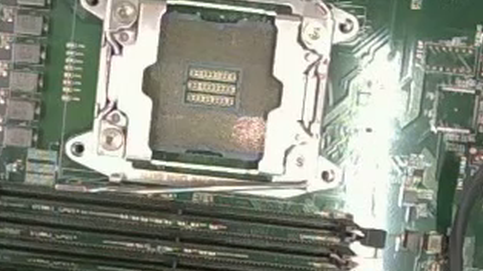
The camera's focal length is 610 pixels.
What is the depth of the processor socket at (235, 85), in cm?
22.5
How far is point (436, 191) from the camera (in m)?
0.23
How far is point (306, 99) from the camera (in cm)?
22.3
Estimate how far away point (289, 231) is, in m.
0.23
